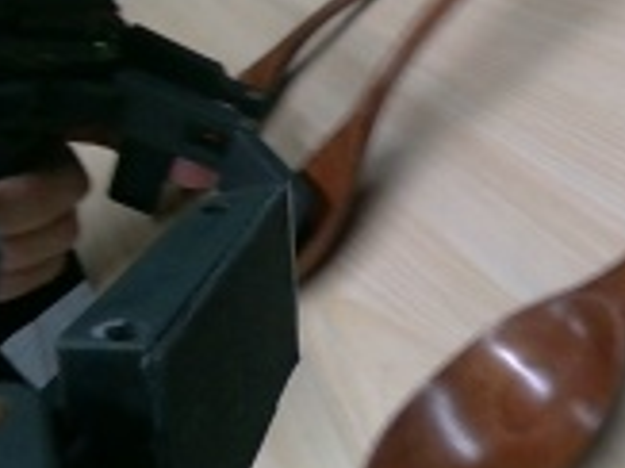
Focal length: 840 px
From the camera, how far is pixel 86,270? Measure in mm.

367 millimetres

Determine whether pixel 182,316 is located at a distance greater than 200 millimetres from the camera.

no

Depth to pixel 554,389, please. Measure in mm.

170 millimetres

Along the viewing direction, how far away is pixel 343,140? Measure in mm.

273 millimetres

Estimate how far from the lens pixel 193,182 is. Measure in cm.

30.7 centimetres

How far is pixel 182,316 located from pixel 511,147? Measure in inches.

7.2 inches

